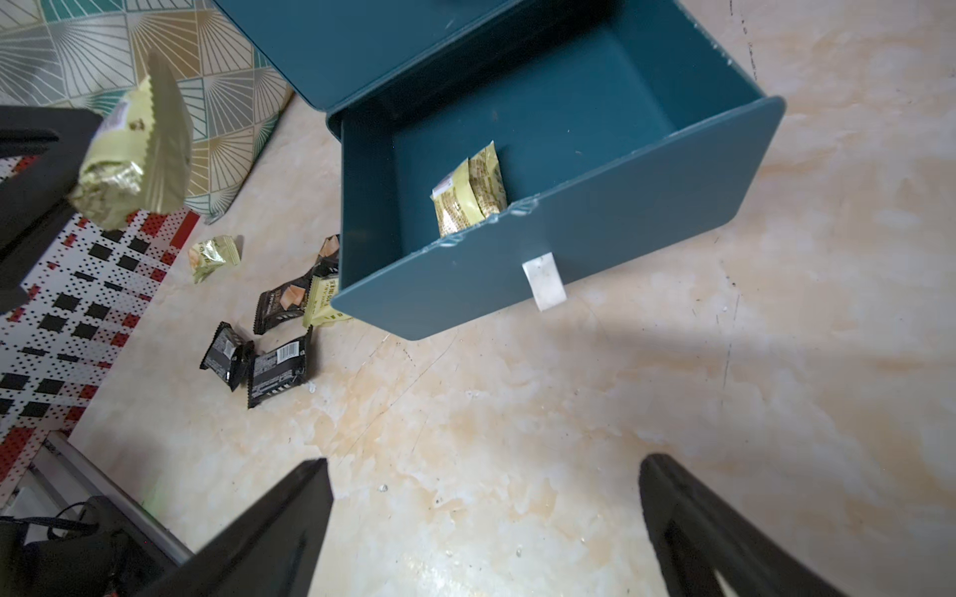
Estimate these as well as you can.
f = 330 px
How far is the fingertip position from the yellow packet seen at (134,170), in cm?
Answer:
15.8 centimetres
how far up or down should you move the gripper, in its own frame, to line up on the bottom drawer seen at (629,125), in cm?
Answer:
8.3 centimetres up
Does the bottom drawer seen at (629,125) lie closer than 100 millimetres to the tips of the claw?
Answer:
nope
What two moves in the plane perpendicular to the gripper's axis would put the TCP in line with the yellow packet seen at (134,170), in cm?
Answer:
12.7 centimetres to the left / 7.1 centimetres up
